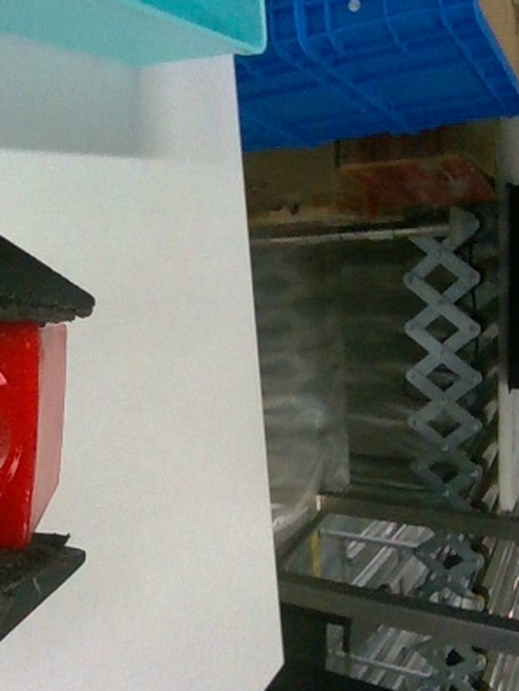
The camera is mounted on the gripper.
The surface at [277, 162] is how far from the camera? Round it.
115 centimeters
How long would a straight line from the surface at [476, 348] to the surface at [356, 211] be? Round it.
56 centimeters
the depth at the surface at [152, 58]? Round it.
50 centimeters
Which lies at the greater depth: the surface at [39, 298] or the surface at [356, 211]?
the surface at [356, 211]
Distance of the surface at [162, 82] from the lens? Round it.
56 centimeters
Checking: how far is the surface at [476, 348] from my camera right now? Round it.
160 centimeters
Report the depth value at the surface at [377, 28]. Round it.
66 centimeters
